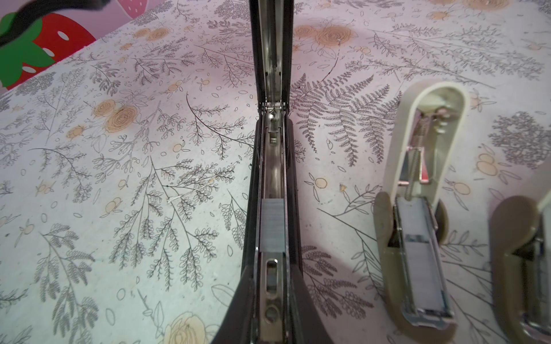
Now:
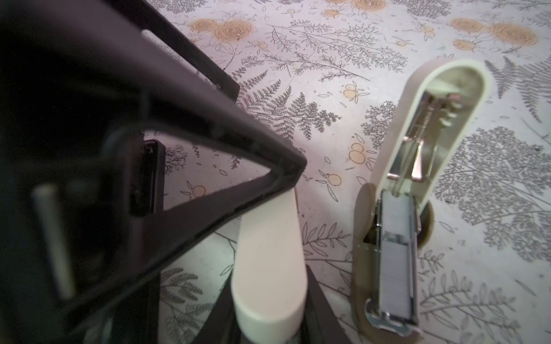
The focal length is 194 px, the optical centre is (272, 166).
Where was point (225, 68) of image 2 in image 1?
[329, 72]
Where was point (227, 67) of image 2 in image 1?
[331, 71]
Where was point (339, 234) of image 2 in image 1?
[473, 242]
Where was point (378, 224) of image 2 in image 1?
[538, 239]
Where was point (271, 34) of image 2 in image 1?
[373, 39]
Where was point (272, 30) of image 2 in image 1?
[373, 35]
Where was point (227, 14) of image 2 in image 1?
[325, 20]
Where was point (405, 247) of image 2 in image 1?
moved
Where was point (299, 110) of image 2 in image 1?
hidden
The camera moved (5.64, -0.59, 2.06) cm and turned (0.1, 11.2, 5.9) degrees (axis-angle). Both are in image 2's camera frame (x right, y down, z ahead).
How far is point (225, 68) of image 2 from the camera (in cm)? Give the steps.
Same point in image 1: (329, 72)
Lens distortion: small
Corrected for the turn = (329, 72) rotated by (-0.1, -11.2, -5.9) degrees = (280, 72)
Disparity in x = 280 − 225 = 55 px
Pixels from centre = 280 − 272 = 8 px
Depth = (focal length × move right − pixels from centre × move ahead) / disparity = (194 × 5.64 − 8 × 2.06) / 55 = (1094.16 − 16.48) / 55 = 1077.68 / 55 = 19.6 cm
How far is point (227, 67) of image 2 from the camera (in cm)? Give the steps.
Same point in image 1: (331, 71)
Lens distortion: small, but non-square pixels can throw off triangulation
Estimated depth ≈ 18.9 cm
